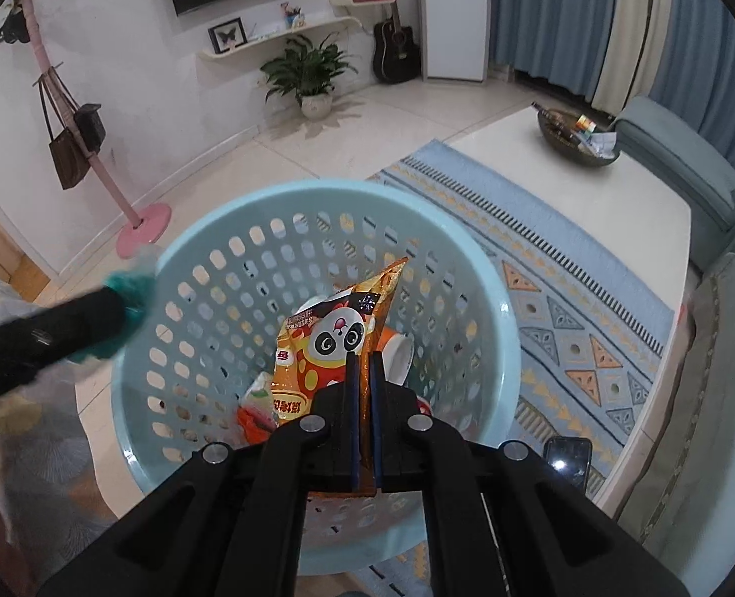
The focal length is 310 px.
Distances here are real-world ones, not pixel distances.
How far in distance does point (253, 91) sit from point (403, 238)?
1.716 m

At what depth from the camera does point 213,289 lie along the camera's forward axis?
25.4cm

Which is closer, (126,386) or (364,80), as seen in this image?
(126,386)

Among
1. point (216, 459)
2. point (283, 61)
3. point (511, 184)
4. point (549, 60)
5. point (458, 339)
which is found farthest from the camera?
point (549, 60)

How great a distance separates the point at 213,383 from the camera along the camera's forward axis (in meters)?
0.262

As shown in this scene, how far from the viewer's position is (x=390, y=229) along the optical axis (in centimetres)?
23.0

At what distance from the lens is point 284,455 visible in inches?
2.62

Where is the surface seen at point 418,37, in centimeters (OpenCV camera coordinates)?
(38.2, -190.5, 163.9)

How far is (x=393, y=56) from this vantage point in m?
1.656

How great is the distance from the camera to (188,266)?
22.3 cm

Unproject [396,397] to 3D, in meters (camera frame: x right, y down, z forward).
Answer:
(0.009, 0.032, 0.098)

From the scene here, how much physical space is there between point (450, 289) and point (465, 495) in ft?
0.553

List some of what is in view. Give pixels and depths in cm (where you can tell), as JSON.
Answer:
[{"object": "grey-blue sofa", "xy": [704, 174]}, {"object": "blue patterned rug", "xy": [565, 283], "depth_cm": 44.9}, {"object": "phone", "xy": [568, 458], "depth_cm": 30.3}, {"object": "pink coat stand", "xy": [145, 224], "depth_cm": 121.6}, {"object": "dark bowl", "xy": [574, 138], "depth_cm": 58.2}, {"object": "white low table", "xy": [615, 203], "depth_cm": 53.8}]

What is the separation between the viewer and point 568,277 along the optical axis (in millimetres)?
455

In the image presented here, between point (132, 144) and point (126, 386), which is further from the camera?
point (132, 144)

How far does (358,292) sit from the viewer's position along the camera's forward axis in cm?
15.3

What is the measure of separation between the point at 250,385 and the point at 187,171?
63.33 inches

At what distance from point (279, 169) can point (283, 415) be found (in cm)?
142.5
